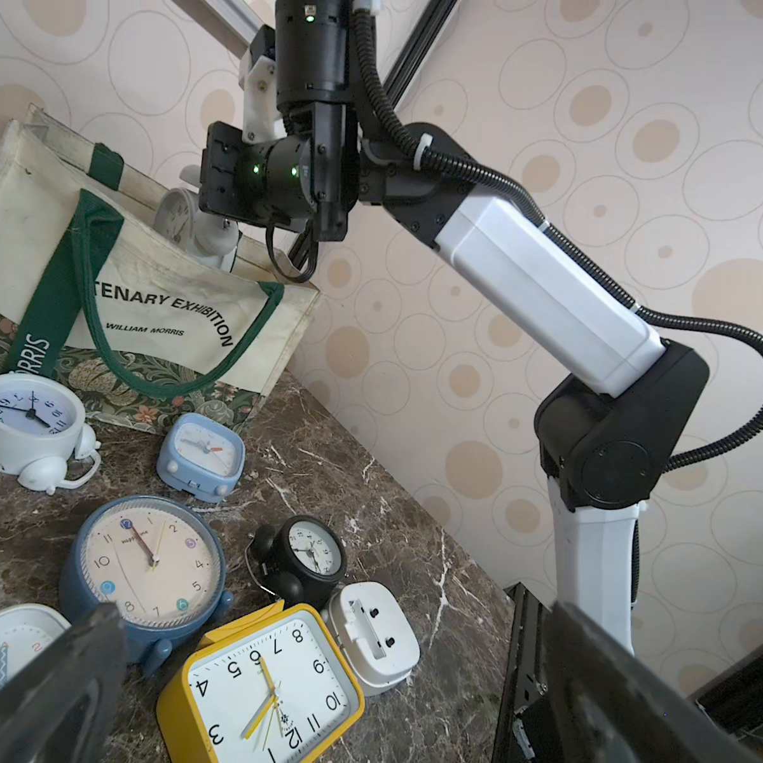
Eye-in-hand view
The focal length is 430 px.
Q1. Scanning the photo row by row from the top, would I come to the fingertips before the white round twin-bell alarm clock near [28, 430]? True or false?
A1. False.

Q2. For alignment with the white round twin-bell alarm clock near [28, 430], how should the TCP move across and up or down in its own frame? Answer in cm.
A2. Left: 27.4 cm / down: 12.1 cm.

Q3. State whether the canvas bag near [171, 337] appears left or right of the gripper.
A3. Left.

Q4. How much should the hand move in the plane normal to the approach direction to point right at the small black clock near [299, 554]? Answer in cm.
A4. Left: 3.7 cm / down: 26.7 cm.

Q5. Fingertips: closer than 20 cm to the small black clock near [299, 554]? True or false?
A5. False.

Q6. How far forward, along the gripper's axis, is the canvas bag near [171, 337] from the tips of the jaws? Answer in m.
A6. 0.366 m.

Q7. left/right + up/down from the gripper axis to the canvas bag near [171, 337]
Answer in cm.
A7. Left: 17.4 cm / down: 8.0 cm.

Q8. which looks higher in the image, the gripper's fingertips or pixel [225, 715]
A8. The gripper's fingertips.

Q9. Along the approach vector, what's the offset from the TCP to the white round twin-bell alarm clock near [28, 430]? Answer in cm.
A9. 26.0 cm.

